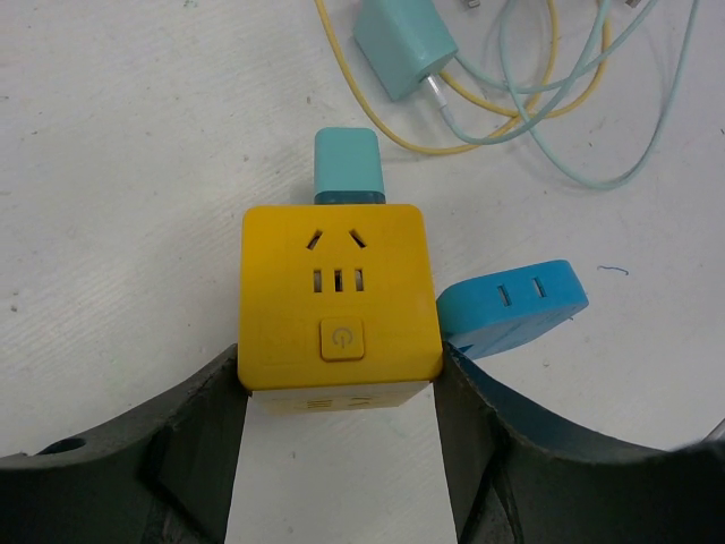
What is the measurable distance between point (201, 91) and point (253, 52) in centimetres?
3.2

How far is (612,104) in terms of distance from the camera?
0.907 feet

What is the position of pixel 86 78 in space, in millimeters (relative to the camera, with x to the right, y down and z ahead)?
(-126, -88, 195)

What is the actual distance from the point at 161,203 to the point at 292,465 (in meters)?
0.140

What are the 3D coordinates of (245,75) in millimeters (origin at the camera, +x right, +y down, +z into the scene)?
(-61, -98, 214)

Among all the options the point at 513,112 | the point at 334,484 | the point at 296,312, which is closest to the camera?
the point at 296,312

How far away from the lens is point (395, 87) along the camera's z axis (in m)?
0.219

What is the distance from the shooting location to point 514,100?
253 millimetres

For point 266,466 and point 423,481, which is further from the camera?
point 423,481

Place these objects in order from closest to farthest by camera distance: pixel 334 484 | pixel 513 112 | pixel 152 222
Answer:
1. pixel 152 222
2. pixel 334 484
3. pixel 513 112

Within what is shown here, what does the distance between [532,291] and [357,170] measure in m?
0.077

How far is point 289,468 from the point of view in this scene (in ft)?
0.706

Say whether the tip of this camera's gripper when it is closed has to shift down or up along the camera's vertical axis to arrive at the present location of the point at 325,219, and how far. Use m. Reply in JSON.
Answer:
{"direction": "up", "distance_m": 0.042}

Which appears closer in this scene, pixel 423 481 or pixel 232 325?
pixel 232 325

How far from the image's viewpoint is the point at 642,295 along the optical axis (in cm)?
27.9

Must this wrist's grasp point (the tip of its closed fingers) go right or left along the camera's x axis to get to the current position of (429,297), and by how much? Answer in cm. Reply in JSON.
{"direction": "right", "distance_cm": 2.6}

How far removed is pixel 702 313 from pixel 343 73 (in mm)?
278

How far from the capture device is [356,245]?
5.48 inches

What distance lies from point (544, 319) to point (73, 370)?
195 millimetres

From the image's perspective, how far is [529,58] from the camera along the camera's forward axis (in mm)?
260

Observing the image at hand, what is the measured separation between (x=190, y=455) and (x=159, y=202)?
14.4cm

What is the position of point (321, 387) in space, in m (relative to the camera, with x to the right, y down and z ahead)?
(-0.014, 0.031, 0.123)

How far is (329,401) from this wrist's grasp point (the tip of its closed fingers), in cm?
1.9

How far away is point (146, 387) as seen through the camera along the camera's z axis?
198 mm

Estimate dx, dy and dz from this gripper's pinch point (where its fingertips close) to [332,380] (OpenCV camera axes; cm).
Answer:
(-0.2, 0.5, -2.5)

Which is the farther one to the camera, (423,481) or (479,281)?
(423,481)

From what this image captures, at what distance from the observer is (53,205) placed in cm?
19.0
